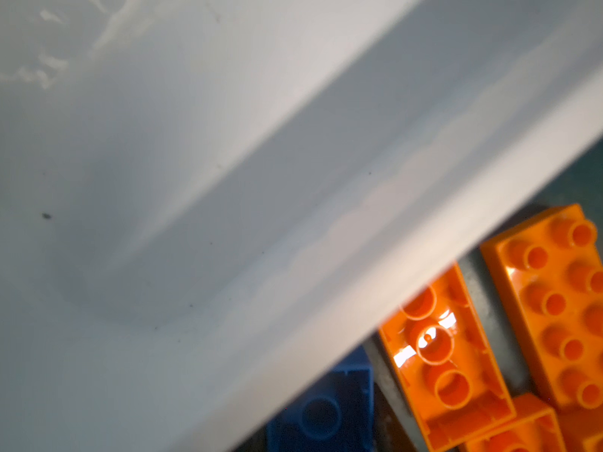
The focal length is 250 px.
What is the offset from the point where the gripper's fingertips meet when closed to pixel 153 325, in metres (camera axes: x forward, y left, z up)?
(0.000, 0.057, 0.025)

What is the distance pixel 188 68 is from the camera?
0.311 ft

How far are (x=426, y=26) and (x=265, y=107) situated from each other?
0.207 feet

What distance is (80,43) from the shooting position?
96 millimetres

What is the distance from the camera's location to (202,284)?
9.2 cm

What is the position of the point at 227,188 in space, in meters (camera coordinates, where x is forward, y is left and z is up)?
(0.093, 0.026, 0.012)

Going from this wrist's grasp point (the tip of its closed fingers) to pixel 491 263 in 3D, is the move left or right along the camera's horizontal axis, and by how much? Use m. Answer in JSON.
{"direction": "right", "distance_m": 0.065}

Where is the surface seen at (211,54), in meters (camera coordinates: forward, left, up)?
(0.095, 0.031, 0.055)

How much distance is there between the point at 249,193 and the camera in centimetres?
9.3

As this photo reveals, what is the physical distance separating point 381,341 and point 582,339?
7.3 centimetres

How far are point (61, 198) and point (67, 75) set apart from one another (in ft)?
0.127

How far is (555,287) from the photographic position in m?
0.082

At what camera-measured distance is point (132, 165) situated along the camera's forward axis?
9.4 cm

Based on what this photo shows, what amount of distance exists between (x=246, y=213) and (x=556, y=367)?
0.402 feet

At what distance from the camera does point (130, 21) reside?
0.314 ft

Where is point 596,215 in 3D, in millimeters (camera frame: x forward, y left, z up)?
(90, -113, 4)

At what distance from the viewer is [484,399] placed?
0.275 feet

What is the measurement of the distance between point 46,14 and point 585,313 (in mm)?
209

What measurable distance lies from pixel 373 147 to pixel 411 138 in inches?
0.53

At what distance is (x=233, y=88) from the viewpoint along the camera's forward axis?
94 mm

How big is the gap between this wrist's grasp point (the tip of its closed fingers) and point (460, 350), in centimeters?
5.5
